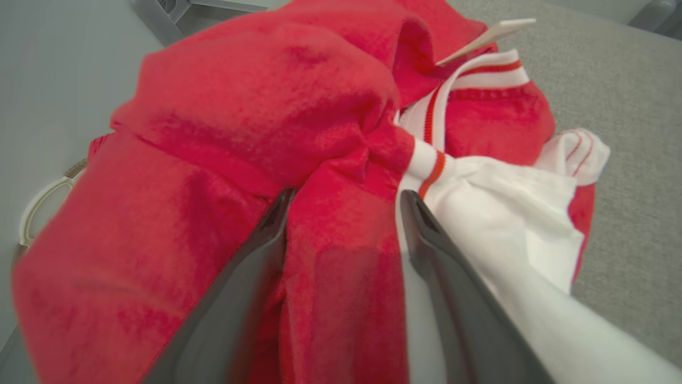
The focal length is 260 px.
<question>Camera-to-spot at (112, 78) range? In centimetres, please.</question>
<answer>42.4 centimeters.</answer>
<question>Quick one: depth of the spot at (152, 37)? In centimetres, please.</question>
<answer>46.2 centimeters.</answer>
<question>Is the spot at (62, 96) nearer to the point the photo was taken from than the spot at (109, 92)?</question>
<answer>Yes.</answer>
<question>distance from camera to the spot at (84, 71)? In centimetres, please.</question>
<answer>38.2 centimeters.</answer>
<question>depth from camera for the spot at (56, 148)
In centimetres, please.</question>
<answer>38.2 centimeters.</answer>
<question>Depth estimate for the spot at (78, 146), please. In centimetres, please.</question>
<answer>41.1 centimeters.</answer>
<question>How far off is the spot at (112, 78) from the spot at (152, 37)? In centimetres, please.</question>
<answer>10.6 centimeters.</answer>
